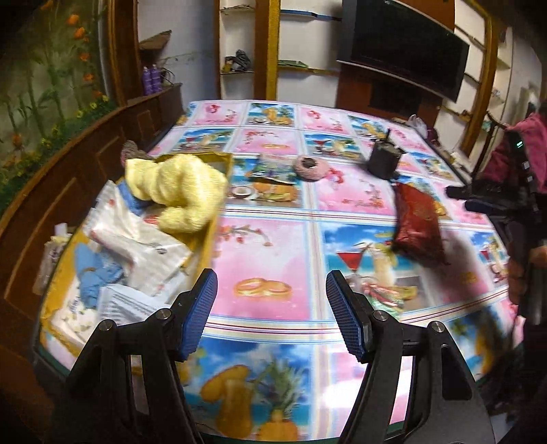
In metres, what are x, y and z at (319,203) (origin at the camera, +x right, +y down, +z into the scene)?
(0.067, -0.029, 0.288)

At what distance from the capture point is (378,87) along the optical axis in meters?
1.271

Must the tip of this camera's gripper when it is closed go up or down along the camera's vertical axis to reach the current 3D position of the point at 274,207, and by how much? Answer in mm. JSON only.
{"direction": "up", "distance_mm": 57}

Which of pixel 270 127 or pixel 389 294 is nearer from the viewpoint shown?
pixel 389 294

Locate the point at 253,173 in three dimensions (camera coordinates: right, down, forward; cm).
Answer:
(-2.7, -7.6, 31.6)

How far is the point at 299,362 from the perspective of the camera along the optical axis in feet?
0.482

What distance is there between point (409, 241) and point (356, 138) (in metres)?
0.340

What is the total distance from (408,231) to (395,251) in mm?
31

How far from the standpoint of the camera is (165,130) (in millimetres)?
472

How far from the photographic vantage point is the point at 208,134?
0.446m

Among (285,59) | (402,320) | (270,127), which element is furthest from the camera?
(285,59)

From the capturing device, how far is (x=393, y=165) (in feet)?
1.036

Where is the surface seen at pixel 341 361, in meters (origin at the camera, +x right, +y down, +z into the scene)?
(0.060, 0.118, 0.145)

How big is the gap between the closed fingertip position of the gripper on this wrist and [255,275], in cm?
8.0

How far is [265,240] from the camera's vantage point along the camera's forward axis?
9.44 inches

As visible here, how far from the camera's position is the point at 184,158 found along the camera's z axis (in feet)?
0.629

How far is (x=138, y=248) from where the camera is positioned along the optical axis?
152mm

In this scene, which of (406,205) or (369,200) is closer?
(406,205)

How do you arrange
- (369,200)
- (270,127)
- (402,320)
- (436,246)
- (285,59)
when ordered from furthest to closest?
(285,59) > (270,127) > (369,200) > (436,246) > (402,320)

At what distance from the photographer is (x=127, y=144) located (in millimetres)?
269

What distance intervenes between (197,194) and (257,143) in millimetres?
270

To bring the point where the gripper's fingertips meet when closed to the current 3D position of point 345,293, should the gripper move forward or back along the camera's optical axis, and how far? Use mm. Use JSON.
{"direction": "back", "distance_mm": 39}

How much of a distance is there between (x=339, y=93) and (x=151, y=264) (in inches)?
68.16

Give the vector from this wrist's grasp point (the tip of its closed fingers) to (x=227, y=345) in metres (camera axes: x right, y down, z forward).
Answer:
(-0.037, 0.069, 0.026)

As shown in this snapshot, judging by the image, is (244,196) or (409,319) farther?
(244,196)

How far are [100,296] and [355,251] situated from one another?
0.873ft

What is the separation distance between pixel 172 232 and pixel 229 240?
69 millimetres
